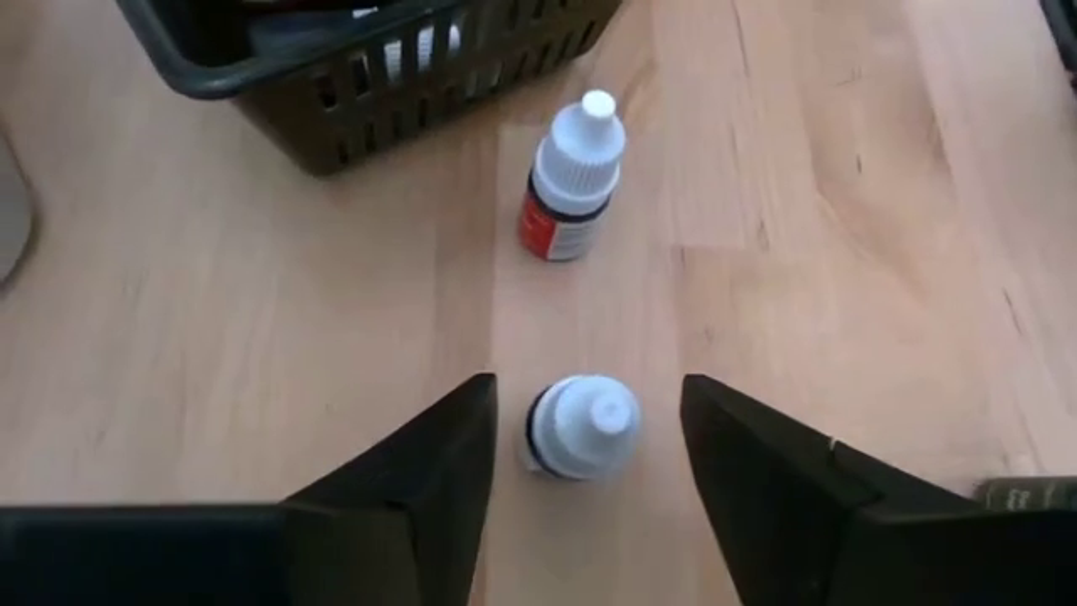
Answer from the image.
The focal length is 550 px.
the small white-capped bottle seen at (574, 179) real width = 17 millimetres
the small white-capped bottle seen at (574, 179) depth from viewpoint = 104 millimetres
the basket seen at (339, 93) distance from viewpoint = 102 millimetres
